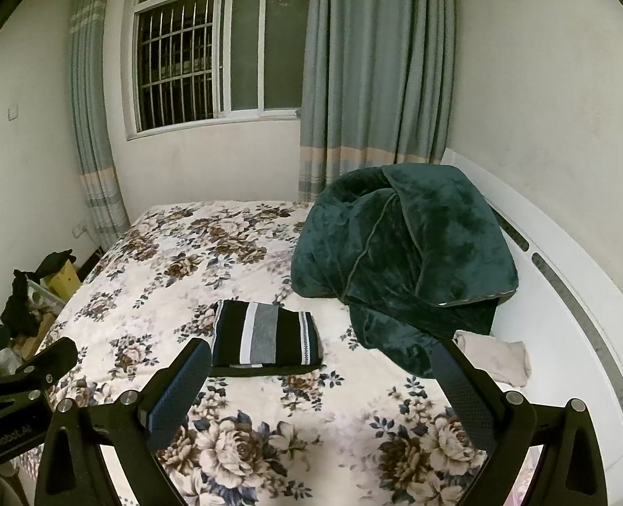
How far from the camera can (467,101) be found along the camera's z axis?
3.660 ft

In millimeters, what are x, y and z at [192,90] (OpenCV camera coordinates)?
(-862, -1184, 1519)

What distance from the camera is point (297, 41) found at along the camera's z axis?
1.278 meters

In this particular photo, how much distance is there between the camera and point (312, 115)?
1.389m

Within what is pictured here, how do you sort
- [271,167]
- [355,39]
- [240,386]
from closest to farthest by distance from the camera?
1. [240,386]
2. [355,39]
3. [271,167]

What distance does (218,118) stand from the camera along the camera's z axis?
1.588m

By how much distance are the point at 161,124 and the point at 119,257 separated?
46.17 inches

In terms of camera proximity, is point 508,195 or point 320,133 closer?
point 508,195

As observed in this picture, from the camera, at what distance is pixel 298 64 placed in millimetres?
1381

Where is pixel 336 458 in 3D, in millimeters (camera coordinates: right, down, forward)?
(57, 498, 504)

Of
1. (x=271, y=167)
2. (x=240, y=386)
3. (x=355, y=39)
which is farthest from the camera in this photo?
(x=271, y=167)

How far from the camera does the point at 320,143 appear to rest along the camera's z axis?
4.934 feet

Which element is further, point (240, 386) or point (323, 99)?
point (323, 99)

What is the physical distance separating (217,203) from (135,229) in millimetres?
554

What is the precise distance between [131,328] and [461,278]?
1.153 metres

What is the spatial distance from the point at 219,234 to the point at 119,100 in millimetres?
1444

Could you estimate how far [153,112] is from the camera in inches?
62.85

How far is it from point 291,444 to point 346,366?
28.5cm

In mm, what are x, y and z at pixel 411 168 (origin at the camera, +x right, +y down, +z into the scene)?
(424, -364, 1042)

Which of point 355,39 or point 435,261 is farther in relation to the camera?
point 355,39

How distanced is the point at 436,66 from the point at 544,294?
1340 millimetres

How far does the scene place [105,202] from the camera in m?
1.664

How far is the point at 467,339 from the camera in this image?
0.662m
